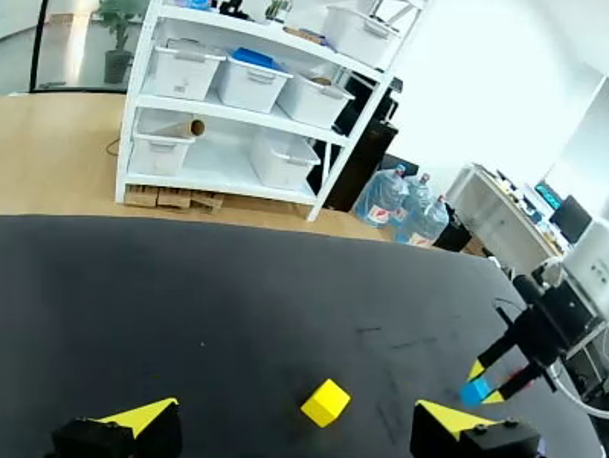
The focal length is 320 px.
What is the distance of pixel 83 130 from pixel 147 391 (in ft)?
7.672

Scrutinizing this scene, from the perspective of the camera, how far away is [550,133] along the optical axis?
8.146 ft

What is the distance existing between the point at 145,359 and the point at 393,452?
0.271m

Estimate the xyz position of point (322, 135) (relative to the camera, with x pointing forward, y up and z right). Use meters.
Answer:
(1.636, 0.495, 0.096)

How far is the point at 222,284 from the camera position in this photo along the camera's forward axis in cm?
36.1

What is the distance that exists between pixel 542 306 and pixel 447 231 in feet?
7.440

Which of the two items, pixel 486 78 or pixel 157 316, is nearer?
pixel 157 316

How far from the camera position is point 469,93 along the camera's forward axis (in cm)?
212.5

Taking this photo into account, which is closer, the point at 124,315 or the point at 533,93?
the point at 124,315

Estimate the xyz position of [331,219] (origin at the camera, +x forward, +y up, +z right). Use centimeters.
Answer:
(213.0, 6.8, 18.1)

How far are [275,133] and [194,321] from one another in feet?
5.485

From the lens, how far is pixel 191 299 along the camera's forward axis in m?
0.325

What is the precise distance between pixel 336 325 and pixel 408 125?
2.178 m

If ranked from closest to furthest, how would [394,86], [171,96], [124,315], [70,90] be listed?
[124,315] → [171,96] → [394,86] → [70,90]

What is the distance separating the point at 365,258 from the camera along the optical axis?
532 millimetres

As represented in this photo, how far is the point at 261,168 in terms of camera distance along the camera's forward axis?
177.1cm

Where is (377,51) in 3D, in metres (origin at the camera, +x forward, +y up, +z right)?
(1.349, 0.868, 0.347)

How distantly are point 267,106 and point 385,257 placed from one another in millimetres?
1135

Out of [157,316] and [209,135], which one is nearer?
[157,316]

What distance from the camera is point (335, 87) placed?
5.196 feet

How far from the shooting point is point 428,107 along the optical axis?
2.150 metres

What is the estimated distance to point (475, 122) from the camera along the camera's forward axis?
7.570 feet

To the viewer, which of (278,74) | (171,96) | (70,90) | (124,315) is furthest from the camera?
(70,90)
